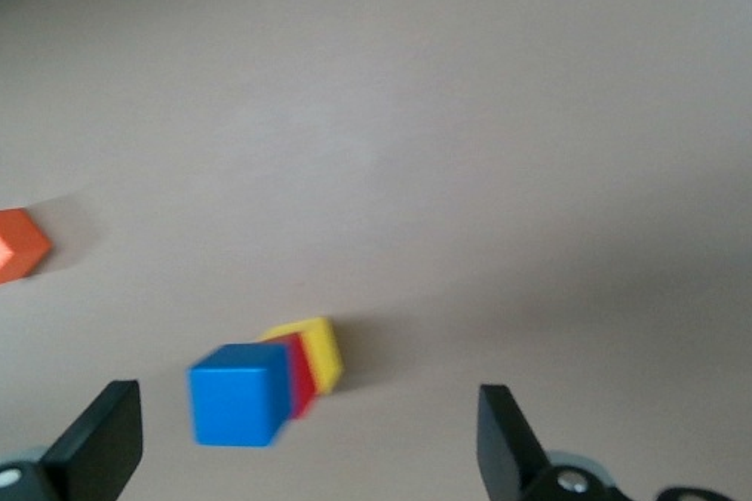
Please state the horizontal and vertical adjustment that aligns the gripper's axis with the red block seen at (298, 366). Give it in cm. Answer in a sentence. To center the red block seen at (298, 366) on the tool axis, the gripper moves 2.5 cm to the left and 9.0 cm down.
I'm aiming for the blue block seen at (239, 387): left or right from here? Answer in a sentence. In the photo, the blue block seen at (239, 387) is found to the left of the gripper.
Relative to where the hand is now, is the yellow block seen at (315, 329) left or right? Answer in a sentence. With the gripper as reference, the yellow block seen at (315, 329) sits to the left.
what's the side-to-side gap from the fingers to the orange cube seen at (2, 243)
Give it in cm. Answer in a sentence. The arm's lateral step to align the jaws with the orange cube seen at (2, 243) is 28.9 cm to the left.
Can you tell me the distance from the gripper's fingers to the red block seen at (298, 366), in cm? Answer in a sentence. The distance separating the red block seen at (298, 366) from the fingertips is 24.7 cm.
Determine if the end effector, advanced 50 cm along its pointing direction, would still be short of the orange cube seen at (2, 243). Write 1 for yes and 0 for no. 0
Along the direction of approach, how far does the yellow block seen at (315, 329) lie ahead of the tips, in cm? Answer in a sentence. The gripper's remaining advance to be level with the yellow block seen at (315, 329) is 28.2 cm.
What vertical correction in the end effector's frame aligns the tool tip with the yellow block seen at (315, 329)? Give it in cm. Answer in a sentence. The TCP, moving up or down in the gripper's own frame to center on the yellow block seen at (315, 329), needs to go 8.3 cm down.
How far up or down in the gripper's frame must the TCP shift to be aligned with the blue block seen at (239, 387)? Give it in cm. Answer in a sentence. The gripper's vertical error to the blue block seen at (239, 387), expressed in its own frame, is 8.1 cm down.
